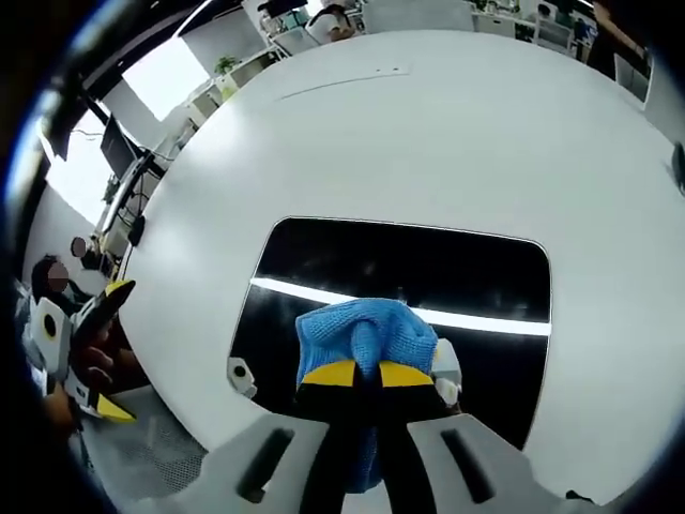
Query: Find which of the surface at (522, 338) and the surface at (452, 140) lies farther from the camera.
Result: The surface at (452, 140)
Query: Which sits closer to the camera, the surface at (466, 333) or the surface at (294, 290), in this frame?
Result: The surface at (466, 333)
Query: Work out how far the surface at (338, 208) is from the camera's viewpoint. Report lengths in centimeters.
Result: Roughly 19.1 centimetres
